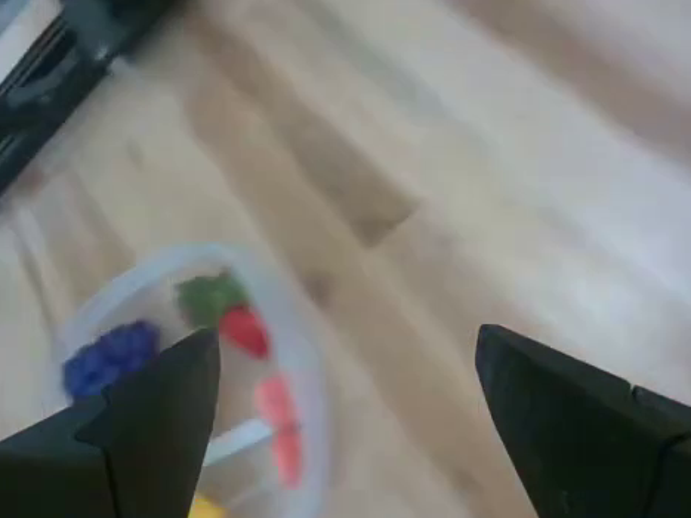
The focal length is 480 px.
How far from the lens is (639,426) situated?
65mm

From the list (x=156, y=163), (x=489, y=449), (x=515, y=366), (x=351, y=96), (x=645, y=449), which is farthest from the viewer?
(x=156, y=163)

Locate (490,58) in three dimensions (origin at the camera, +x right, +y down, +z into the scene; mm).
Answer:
(80, -111, 274)

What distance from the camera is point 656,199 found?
230 mm

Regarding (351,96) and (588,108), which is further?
(351,96)

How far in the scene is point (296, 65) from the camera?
323mm

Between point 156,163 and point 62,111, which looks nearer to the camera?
point 156,163

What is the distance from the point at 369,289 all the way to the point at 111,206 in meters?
0.22

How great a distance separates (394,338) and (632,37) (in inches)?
7.53

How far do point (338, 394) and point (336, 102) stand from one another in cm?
17.7

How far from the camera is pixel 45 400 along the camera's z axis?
0.34 metres

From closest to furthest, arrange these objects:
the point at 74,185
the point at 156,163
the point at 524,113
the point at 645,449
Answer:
the point at 645,449
the point at 524,113
the point at 156,163
the point at 74,185

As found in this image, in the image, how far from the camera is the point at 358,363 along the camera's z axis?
0.859 ft

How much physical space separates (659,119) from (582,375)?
208 mm

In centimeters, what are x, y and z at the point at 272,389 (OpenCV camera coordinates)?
(-4.0, 7.2, 26.2)

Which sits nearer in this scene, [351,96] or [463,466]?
[463,466]

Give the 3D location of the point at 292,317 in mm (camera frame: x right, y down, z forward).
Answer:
(-32, 34, 281)

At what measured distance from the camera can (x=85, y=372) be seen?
266 millimetres

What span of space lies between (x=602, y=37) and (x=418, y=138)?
0.10 metres

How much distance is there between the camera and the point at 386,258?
269mm

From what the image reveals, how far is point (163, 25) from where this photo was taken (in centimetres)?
38.2

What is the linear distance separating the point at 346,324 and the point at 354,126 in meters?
0.12

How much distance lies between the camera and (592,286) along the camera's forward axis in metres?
0.23
